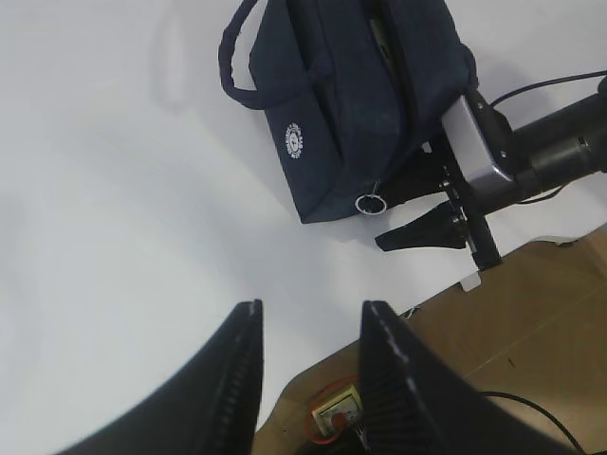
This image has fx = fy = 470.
Which sits in front relative to the camera, the floor socket @ (336, 409) or the spot at (101, 304)?
the spot at (101, 304)
Depth reading at the spot at (513, 395), in m?
1.294 m
How far does the camera sit from the spot at (455, 233), in m?
0.343 m
Which is nearer to us in this shot, the spot at (286, 252) or the spot at (523, 110)?
the spot at (286, 252)
In terms of distance to the camera, which is greater: the spot at (248, 306) or the spot at (324, 399)?
the spot at (324, 399)
how far is it the floor socket @ (336, 409) to the spot at (523, 110)
Measure in m.
0.929 m
Let me check the distance from the spot at (101, 304) to the spot at (455, 233). Measure in m.
0.333 m
How far do you reckon the spot at (248, 306) is from the spot at (324, 399), in m?
1.212 m
